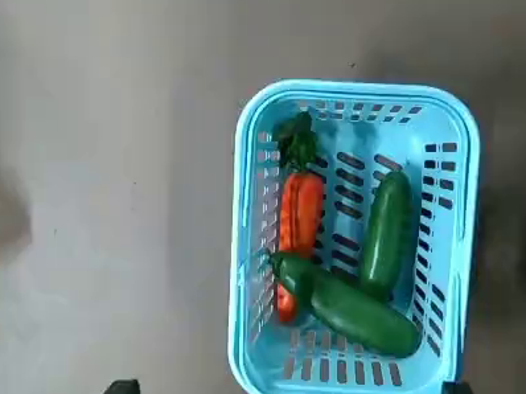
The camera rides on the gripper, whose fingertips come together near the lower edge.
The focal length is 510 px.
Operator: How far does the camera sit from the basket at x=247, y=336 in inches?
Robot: approximately 18 in
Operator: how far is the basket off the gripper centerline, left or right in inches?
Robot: left: 2 in
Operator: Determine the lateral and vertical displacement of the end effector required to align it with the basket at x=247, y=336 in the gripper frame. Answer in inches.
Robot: left: 2 in, down: 4 in
